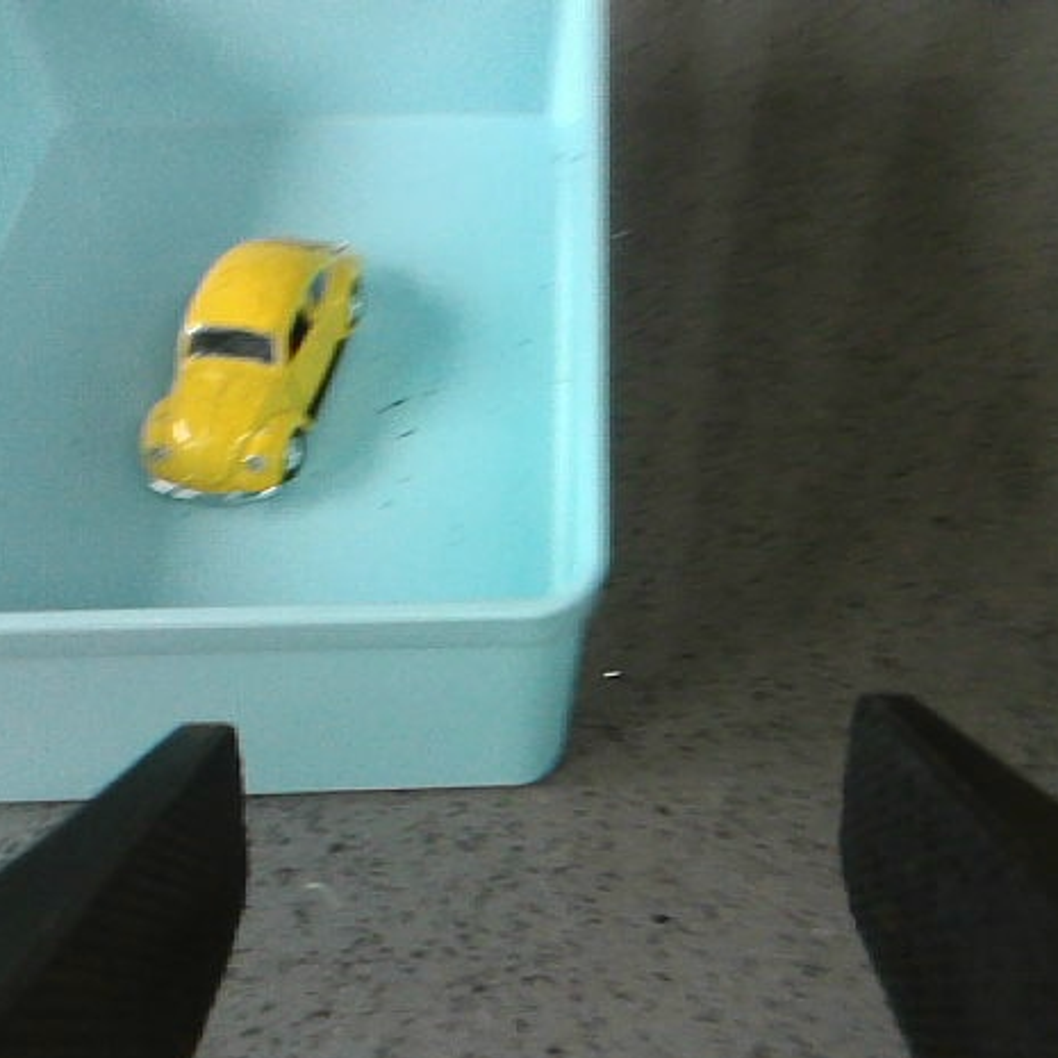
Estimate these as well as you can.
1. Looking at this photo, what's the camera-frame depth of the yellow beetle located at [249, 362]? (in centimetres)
Its depth is about 34.7 cm.
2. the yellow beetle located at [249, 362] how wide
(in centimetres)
I'd estimate 4.7 cm.
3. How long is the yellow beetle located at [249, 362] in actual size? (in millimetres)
Around 92 mm long.
